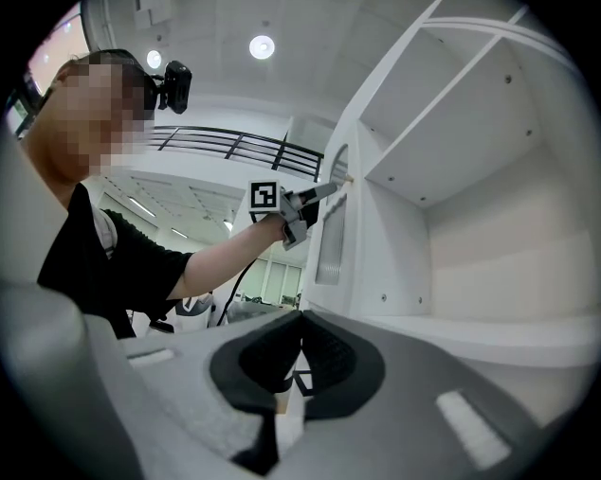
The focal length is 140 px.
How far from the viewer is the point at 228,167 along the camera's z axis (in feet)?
6.043

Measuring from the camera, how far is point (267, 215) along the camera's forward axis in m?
0.309

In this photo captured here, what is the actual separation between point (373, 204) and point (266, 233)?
24.9cm

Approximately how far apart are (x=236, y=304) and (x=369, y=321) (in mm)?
1116

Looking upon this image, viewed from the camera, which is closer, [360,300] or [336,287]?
[360,300]

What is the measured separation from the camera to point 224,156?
2163 mm

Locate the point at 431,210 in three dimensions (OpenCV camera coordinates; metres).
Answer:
(0.389, -0.087, 0.331)

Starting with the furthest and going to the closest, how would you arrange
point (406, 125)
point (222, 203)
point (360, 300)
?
point (222, 203) > point (406, 125) > point (360, 300)

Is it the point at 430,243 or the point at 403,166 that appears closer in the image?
the point at 403,166

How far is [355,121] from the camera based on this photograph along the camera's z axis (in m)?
0.416

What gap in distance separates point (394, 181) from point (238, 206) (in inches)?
118.74

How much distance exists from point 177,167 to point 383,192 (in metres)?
2.769

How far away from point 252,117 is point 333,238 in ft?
13.548

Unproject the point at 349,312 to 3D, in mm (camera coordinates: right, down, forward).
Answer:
(87, 131, 233)

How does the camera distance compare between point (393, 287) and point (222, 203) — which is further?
point (222, 203)

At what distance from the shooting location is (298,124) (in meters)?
3.187

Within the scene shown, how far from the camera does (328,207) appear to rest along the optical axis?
1.627ft

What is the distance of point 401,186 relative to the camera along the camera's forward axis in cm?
30.9

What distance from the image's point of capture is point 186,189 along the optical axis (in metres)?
2.273

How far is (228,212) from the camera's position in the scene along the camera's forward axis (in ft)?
10.423

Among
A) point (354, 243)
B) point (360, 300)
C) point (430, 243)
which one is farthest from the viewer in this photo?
point (430, 243)

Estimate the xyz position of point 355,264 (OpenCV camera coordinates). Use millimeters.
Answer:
(103, 47, 258)

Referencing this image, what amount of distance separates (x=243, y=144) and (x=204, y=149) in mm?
762
